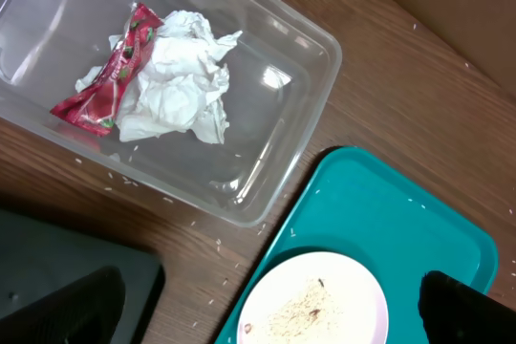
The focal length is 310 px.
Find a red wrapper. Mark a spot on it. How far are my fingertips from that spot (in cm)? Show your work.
Where the fingertips would meet: at (270, 282), depth ≈ 9.5 cm
Red wrapper: at (110, 76), depth ≈ 27.2 cm
Ahead = object depth − fingertip depth = 27.2 − 9.5 = 17.7 cm
Right of the fingertips ≈ -14.3 cm
Down from the fingertips ≈ -11.8 cm
Total distance = √(ahead² + right² + down²) = √(17.7² + (-14.3)² + (-11.8)²) = 25.6 cm
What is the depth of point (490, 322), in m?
0.066
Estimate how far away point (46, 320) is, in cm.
6.4
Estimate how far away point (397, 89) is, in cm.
40.6
